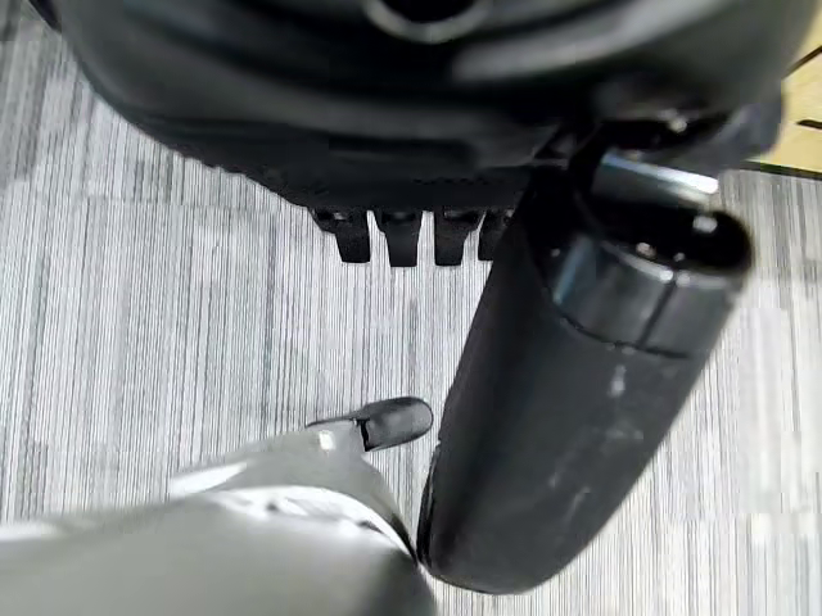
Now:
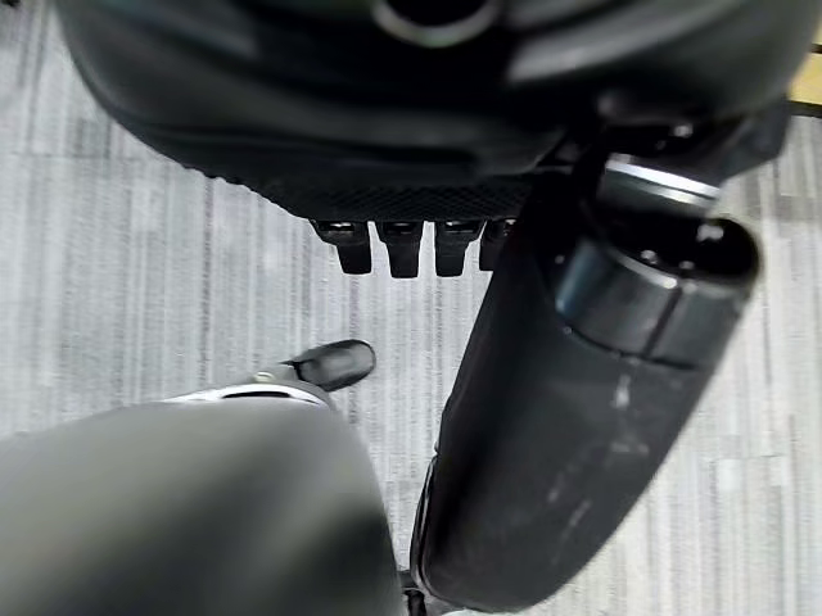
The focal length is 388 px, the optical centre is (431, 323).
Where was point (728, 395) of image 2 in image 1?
[763, 451]
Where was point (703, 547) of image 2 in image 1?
[736, 599]
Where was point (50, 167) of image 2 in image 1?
[107, 210]
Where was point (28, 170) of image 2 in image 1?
[83, 212]
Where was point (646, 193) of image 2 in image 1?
moved
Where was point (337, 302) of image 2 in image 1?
[395, 356]
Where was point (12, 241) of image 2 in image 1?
[64, 287]
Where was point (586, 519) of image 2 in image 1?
on the gripper
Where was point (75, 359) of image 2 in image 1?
[129, 412]
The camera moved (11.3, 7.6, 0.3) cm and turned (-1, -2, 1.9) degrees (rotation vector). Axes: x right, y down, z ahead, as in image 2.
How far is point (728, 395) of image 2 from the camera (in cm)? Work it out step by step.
In image 1: (763, 451)
Lens distortion: small
Without the rotation = (763, 451) rotated by (1, 2, -1.9) degrees = (789, 436)
Parallax in x = 789 − 728 = 61 px
Pixels from centre = 789 − 431 = 358 px
Depth = (focal length × move right − pixels from centre × move ahead) / parallax = (388 × 11.3 − 358 × 0.3) / 61 = (4384.4 − 107.4) / 61 = 4277 / 61 = 70.1 cm
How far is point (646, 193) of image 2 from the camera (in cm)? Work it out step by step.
In image 1: it moved, so can't triangulate
Depth ≈ 4.8 cm
